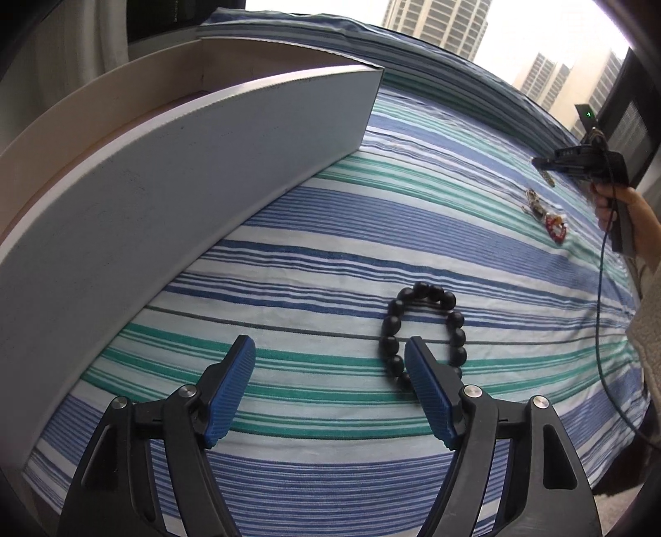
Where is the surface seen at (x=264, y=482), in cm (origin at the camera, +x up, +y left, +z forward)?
(-10.8, 3.3, 9.6)

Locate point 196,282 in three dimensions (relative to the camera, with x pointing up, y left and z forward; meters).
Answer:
(-0.006, 0.083, 0.147)

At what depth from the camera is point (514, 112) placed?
0.418m

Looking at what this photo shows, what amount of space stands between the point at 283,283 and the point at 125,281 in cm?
9.6

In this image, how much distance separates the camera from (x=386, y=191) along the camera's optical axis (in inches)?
8.80

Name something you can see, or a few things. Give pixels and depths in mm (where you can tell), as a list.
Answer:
- red bead bracelet (556, 229)
- black bead bracelet (426, 331)
- large white open box (186, 174): 105 mm

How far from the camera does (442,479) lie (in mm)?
106

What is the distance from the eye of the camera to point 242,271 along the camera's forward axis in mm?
156

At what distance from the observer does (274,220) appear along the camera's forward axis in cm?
18.2

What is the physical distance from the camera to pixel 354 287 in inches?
6.51

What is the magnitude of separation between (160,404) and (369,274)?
0.145 metres

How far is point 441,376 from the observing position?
8.2cm

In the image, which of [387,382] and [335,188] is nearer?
[387,382]

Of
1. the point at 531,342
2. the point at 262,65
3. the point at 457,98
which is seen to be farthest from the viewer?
the point at 457,98

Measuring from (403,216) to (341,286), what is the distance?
9.3 cm

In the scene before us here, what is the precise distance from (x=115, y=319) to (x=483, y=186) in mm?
394

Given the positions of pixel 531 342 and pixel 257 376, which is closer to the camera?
pixel 257 376

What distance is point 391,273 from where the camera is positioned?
17.7 centimetres
